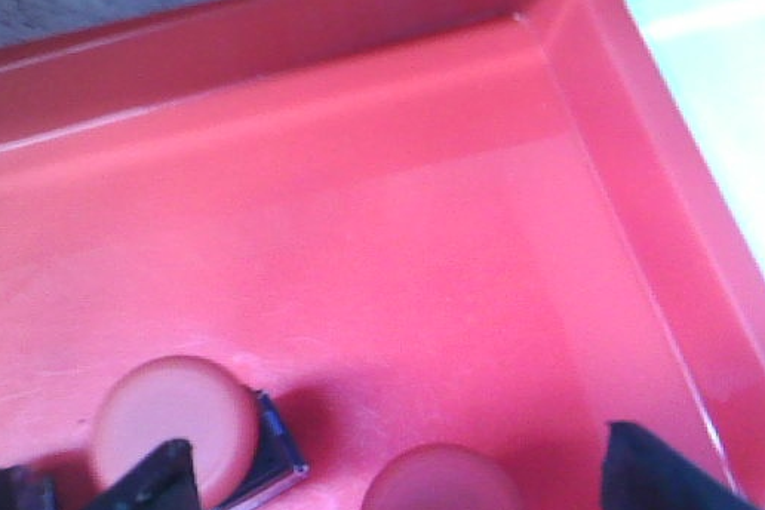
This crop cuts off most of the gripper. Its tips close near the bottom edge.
find the forward offset of the red tray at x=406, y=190 from the fingertips along the gripper's pointing direction
No need to be exact. Answer in a sentence. Answer: The remaining forward travel before the fingers are even with the red tray is 0.17 metres.
Where does the red tray lie vertically with respect to the gripper's line of approach, according to the wrist camera? No need to be exact. Answer in a sentence. Answer: In the tool frame, the up-or-down offset from the tool line to the red tray is 0.01 metres up.
